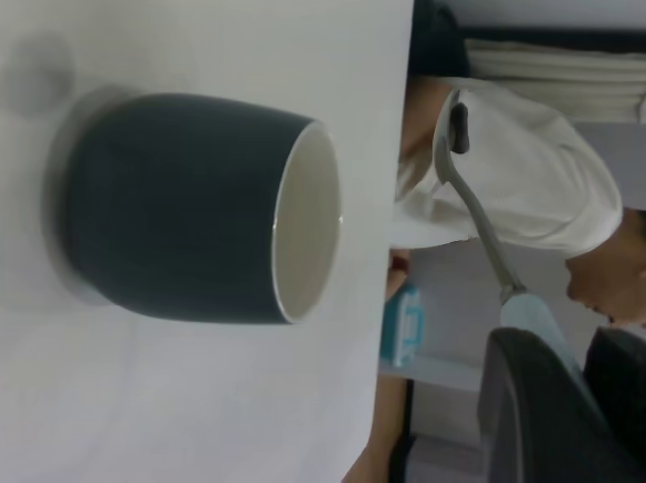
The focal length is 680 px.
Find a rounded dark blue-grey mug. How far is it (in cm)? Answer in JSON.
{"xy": [202, 213], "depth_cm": 24.1}
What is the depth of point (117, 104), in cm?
29.0
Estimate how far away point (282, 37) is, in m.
0.453
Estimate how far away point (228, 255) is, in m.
0.239
